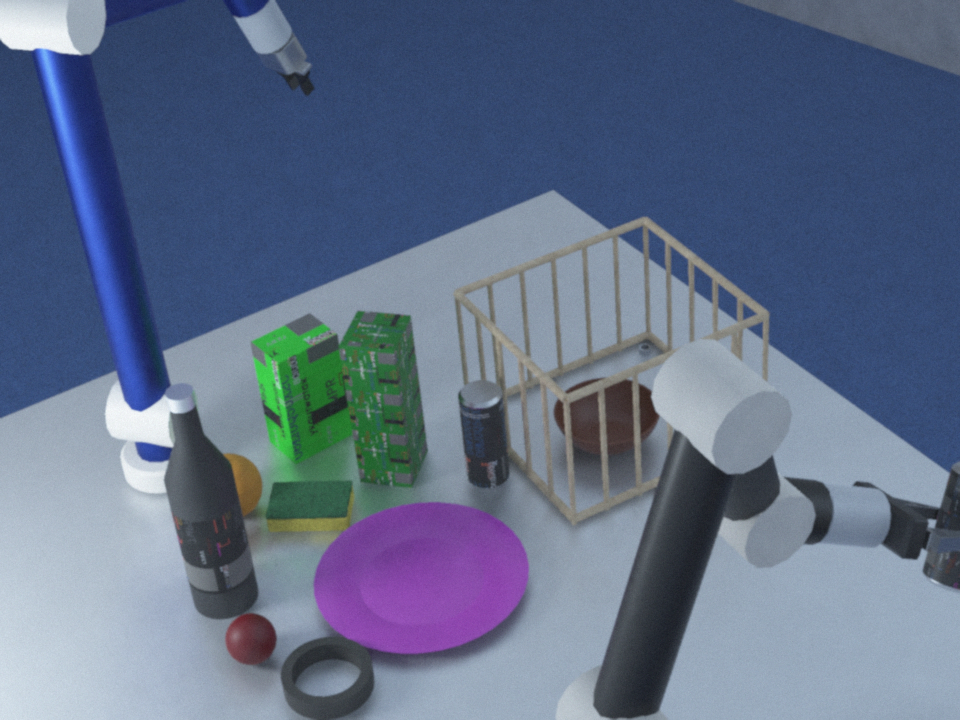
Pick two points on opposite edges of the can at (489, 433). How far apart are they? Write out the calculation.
Physical span ≈ 5.1 cm
Edges: (462, 436), (505, 432)
Span in pixels = sqrt((505 - 462)^2 + (436 - 432)^2) = 43 px
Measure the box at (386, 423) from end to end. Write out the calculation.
Physical span ≈ 22.3 cm
Edges: (372, 312), (394, 485)
Span in pixels = sqrt((394 - 372)^2 + (485 - 312)^2) = 174 px
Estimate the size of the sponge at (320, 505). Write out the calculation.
Physical span ≈ 10.3 cm
Edges: (267, 507), (352, 505)
Span in pixels = sqrt((352 - 267)^2 + (507 - 505)^2) = 85 px
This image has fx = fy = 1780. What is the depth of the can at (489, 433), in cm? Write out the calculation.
Distance = focal length * physical span / span in pixels = 1780 * 5.1 / 43 = 211.1 cm
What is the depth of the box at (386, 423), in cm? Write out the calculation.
Distance = focal length * physical span / span in pixels = 1780 * 22.3 / 174 = 228.1 cm
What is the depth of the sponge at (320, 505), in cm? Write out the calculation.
Distance = focal length * physical span / span in pixels = 1780 * 10.3 / 85 = 215.7 cm
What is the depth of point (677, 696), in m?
1.891
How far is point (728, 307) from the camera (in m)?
3.974
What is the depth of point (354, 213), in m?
4.417
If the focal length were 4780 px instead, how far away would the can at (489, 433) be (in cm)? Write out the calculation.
Distance = focal length * physical span / span in pixels = 4780 * 5.1 / 43 = 566.9 cm
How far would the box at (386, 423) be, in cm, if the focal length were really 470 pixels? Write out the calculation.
Distance = focal length * physical span / span in pixels = 470 * 22.3 / 174 = 60.2 cm
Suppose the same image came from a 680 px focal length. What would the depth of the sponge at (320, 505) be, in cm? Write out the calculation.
Distance = focal length * physical span / span in pixels = 680 * 10.3 / 85 = 82.4 cm
